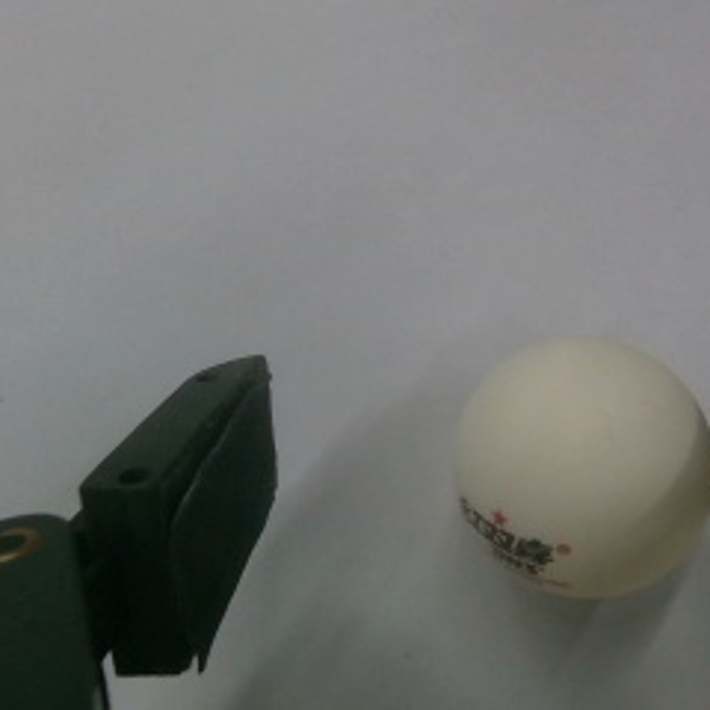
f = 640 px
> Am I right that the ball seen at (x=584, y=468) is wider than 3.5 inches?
No
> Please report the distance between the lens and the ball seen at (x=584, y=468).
Approximately 8.4 centimetres.
